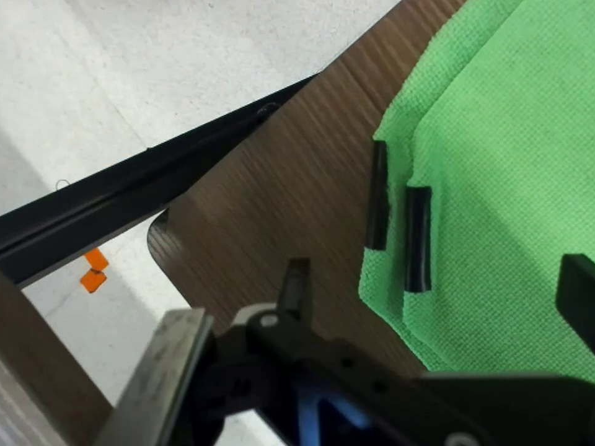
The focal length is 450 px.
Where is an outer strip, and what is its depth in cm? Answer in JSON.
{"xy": [377, 195], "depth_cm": 20.2}
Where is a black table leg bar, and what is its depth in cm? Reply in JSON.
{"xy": [119, 167], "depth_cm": 21.7}
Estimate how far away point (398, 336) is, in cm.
21.9
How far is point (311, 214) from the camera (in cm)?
21.7
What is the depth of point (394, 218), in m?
0.205
